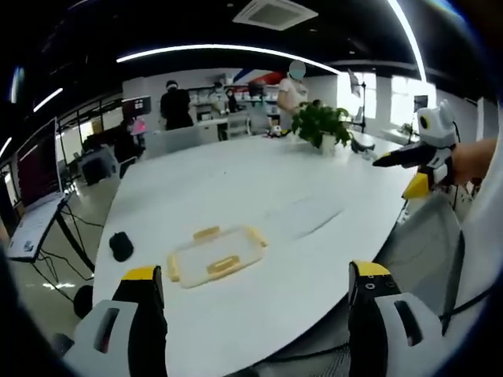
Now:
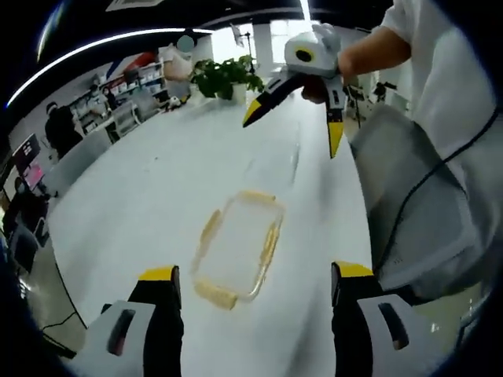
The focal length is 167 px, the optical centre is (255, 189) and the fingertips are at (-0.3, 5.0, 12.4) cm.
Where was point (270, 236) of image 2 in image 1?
[227, 262]
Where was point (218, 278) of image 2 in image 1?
[182, 263]
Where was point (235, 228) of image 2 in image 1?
[220, 246]
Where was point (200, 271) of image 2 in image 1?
[178, 253]
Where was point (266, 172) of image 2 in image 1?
[284, 222]
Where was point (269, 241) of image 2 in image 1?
[223, 265]
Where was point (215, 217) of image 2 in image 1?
[213, 231]
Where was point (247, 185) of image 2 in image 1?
[259, 224]
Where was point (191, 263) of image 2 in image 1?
[177, 247]
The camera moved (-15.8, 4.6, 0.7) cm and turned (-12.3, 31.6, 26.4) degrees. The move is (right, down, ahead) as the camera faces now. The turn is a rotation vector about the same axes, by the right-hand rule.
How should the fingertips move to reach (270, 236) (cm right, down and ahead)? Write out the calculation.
In image 1: (227, 262)
Lens distortion: small
Without the rotation = (227, 262) rotated by (12.3, -31.6, -26.4) degrees = (159, 262)
Parallax in x = 159 - 270 = -111 px
Pixels from centre = 159 - 255 = -96 px
Depth = (focal length · move right - pixels from centre · move ahead) / parallax = (167 · (-15.8) - (-96) · 0.7) / (-111) = (-2638.6 - (-67.2)) / (-111) = -2571.4 / (-111) = 23.2 cm
Right of the camera ≈ 2.2 cm
Down from the camera ≈ 6.8 cm
From the fingertips = (right, down, depth) - fingertips = (2.2, 6.8, 23.2) - (-0.3, 5.0, 12.4) = (2.5, 1.8, 10.8) cm
If I closed now, would that point be between the fingertips? no
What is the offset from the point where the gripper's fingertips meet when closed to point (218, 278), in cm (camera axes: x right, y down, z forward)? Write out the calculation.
In image 1: (182, 263)
Lens distortion: noticeable, but triangulation still works here
Without the rotation = (182, 263) rotated by (12.3, -31.6, -26.4) degrees = (100, 302)
Parallax in x = 100 - 218 = -118 px
Pixels from centre = 100 - 255 = -155 px
Depth = (focal length · move right - pixels from centre · move ahead) / parallax = (167 · (-15.8) - (-155) · 0.7) / (-118) = (-2638.6 - (-108.5)) / (-118) = -2530.1 / (-118) = 21.4 cm
Right of the camera ≈ -5.4 cm
Down from the camera ≈ 13.0 cm
From the fingertips = (right, down, depth) - fingertips = (-5.4, 13.0, 21.4) - (-0.3, 5.0, 12.4) = (-5.1, 8.0, 9.0) cm
If I closed now, would that point be between the fingertips? no
